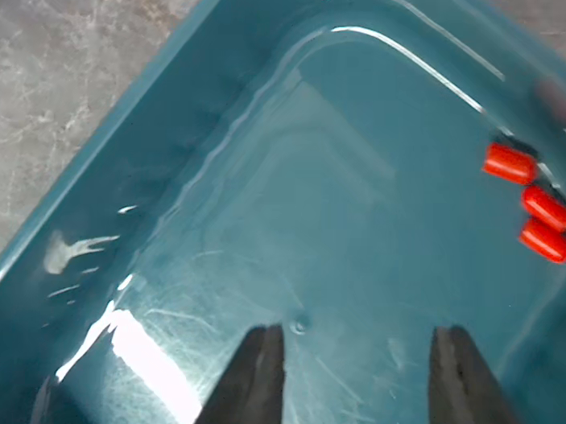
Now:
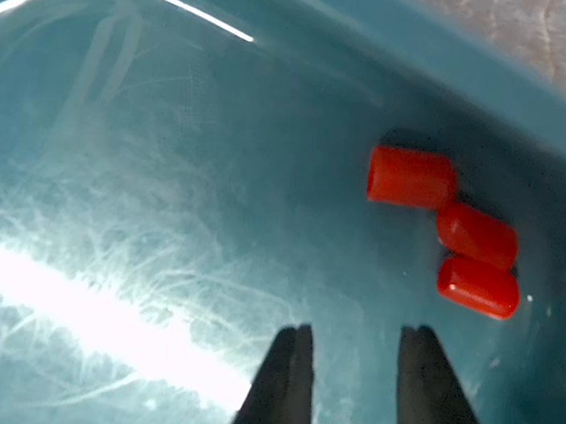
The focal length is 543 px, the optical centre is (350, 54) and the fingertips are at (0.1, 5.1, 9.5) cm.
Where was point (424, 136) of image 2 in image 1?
[522, 142]
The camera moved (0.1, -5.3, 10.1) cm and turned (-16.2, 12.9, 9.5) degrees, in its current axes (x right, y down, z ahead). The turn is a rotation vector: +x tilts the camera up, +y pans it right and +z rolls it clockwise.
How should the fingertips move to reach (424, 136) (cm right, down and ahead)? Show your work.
Same point in image 1: (522, 142)
Lens distortion: small
With the camera's turn undone = (522, 142) rotated by (16.2, -12.9, -9.5) degrees = (393, -31)
Shift in y = -31 - 136 = -167 px
Pixels from centre = -31 - 54 = -85 px
Depth = (focal length × move down - pixels from centre × move ahead) / shift = (543 × (-5.3) - (-85) × 10.1) / (-167) = (-2877.9 - (-858.5)) / (-167) = -2019.4 / (-167) = 12.1 cm
Right of the camera = (x - centre x) × depth / focal length = (424 - 350) × 12.1 / 543 = 1.6 cm
Down from the camera = (y - centre y) × depth / focal length = (136 - 54) × 12.1 / 543 = 1.8 cm
From the fingertips = (right, down, depth) - fingertips = (1.6, 1.8, 12.1) - (0.1, 5.1, 9.5) = (1.5, -3.3, 2.6) cm
Between the fingers? no
